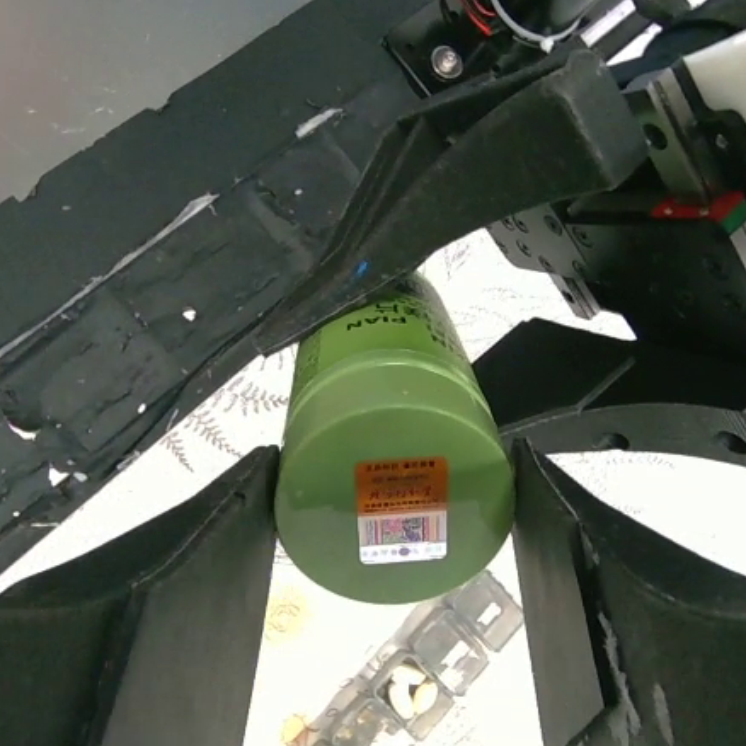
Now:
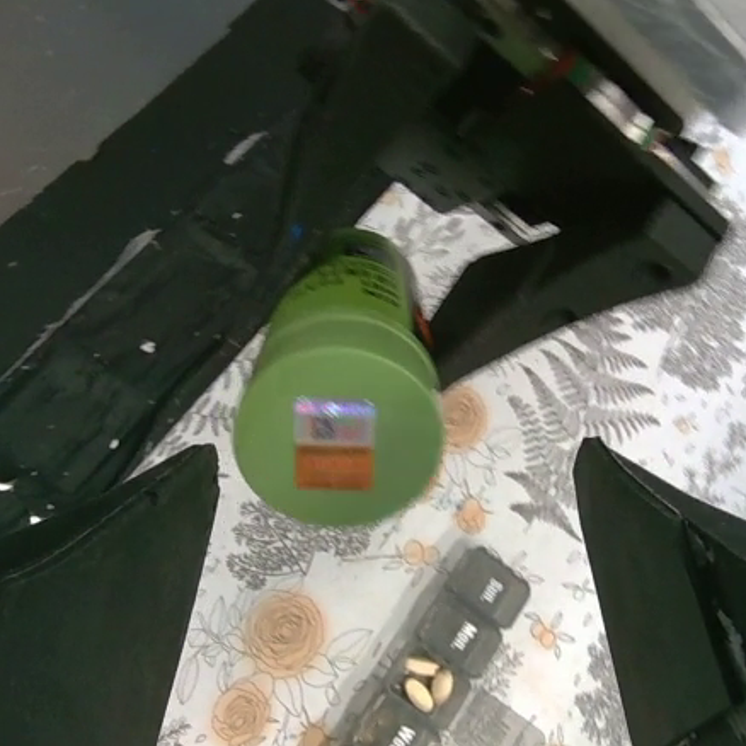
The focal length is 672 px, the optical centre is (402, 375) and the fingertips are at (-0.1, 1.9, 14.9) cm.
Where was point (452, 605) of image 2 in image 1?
[448, 620]
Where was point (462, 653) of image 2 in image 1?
[451, 669]
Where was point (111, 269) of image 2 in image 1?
[164, 230]
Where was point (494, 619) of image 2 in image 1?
[485, 640]
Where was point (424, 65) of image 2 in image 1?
[576, 168]
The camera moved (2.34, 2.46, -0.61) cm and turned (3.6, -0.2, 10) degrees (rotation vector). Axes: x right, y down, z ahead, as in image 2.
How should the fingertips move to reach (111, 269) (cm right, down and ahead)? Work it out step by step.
Same point in image 1: (164, 230)
Lens distortion: small
With the camera's turn undone = (164, 230) rotated by (-3.6, 0.2, -10) degrees = (151, 316)
Parallax in y = 316 - 269 = 47 px
Pixels from centre = 316 - 375 = -59 px
Depth = (focal length * move down - pixels from centre * move ahead) / parallax = (672 * 2.46 - (-59) * (-0.61)) / 47 = (1653.12 - 35.99) / 47 = 1617.13 / 47 = 34.4 cm
Right of the camera = (x - centre x) * depth / focal length = (111 - 402) * 34.4 / 672 = -14.9 cm
Down from the camera = (y - centre y) * depth / focal length = (269 - 375) * 34.4 / 672 = -5.4 cm
Offset = (right, down, depth) - fingertips = (-14.9, -5.4, 34.4) - (-0.1, 1.9, 14.9) = (-14.8, -7.3, 19.5) cm
Between the fingers? no
